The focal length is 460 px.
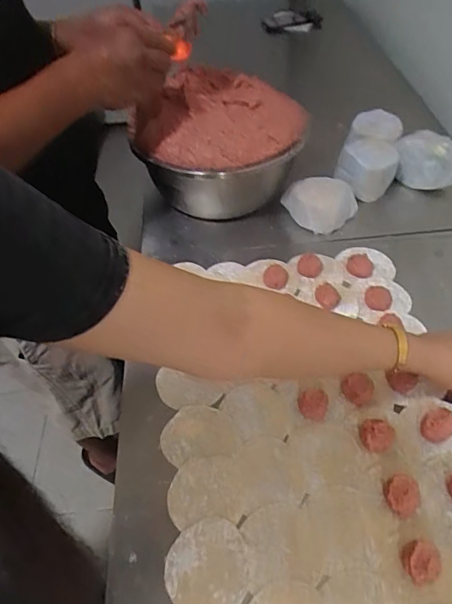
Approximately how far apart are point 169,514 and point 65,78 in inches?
19.93

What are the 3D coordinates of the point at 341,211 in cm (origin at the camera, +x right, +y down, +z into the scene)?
(17.7, -13.9, 70.1)

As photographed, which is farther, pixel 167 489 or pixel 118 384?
pixel 118 384

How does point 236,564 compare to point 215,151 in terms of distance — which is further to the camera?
point 215,151

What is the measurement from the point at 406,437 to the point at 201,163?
450 millimetres

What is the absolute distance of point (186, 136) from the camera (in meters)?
0.679

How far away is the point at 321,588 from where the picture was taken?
16.37 inches

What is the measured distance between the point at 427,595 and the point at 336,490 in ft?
0.372

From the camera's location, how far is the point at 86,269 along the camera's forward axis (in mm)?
257

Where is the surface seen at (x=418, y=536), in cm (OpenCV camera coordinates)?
(18.3, 22.3, 43.6)

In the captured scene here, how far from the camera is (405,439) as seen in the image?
503mm

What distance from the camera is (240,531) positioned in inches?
17.65

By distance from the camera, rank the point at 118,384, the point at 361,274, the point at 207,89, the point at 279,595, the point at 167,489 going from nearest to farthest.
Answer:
the point at 279,595, the point at 167,489, the point at 361,274, the point at 207,89, the point at 118,384

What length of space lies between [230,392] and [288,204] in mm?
338

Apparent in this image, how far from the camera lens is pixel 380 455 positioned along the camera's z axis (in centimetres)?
48.9

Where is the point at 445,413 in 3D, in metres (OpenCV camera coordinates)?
(0.243, 0.122, 0.506)

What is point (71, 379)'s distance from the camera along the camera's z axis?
0.873 metres

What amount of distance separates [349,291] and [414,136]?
0.909 feet

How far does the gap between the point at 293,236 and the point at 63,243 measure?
1.770 feet

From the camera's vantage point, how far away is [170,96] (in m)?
0.715

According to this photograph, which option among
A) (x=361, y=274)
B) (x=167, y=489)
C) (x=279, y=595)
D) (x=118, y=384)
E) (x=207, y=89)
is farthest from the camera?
(x=118, y=384)

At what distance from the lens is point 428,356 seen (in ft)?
1.507

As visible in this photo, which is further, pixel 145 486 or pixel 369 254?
pixel 369 254
